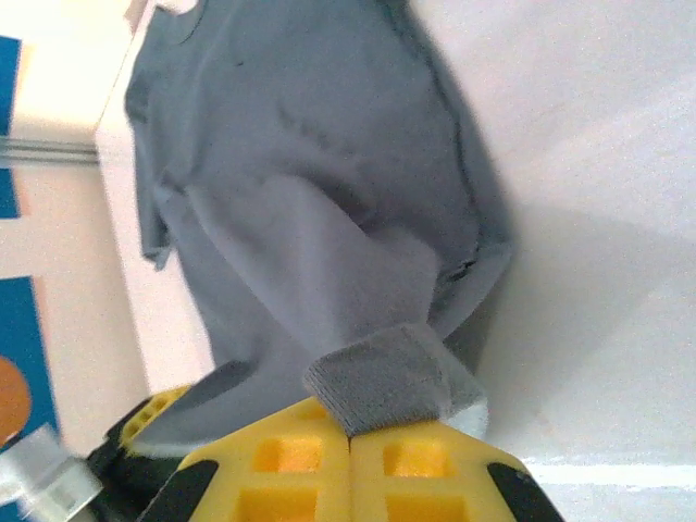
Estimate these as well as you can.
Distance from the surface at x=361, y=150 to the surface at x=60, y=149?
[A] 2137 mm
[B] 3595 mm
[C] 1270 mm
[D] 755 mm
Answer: D
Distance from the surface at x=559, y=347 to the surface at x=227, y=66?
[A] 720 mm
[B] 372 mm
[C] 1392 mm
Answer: B
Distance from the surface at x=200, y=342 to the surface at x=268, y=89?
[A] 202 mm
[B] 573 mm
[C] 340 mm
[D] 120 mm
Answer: C
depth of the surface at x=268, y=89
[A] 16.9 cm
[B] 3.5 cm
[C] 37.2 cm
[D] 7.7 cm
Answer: C
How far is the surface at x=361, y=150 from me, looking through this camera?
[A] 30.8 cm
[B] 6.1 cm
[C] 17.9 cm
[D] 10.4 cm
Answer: A
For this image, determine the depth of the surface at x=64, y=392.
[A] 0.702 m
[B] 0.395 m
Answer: A
